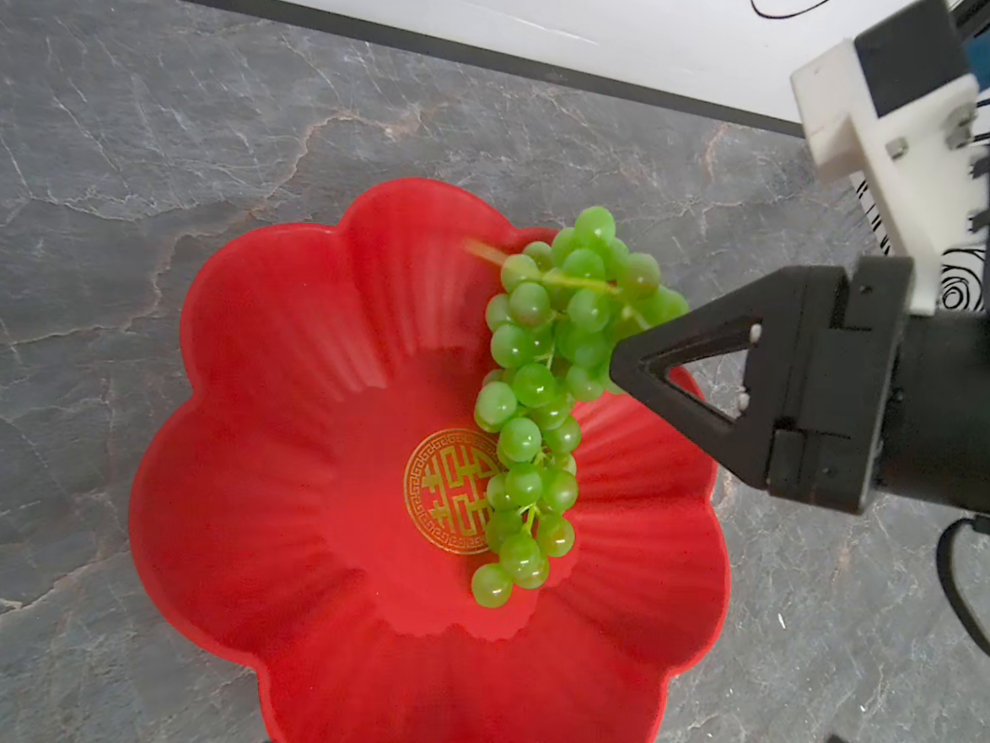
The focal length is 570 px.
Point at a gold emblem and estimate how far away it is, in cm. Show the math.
Location: (450, 491)
Opposite edges: (439, 547), (459, 428)
Size in the image = sqrt((459 - 439)^2 + (547 - 428)^2) = 121 px
Real size: about 5.7 cm
Distance from the camera = focal length * real size / size in the image = 570 * 5.7 / 121 = 26.9 cm
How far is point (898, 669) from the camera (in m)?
0.404
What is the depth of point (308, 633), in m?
0.204
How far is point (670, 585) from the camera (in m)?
0.283
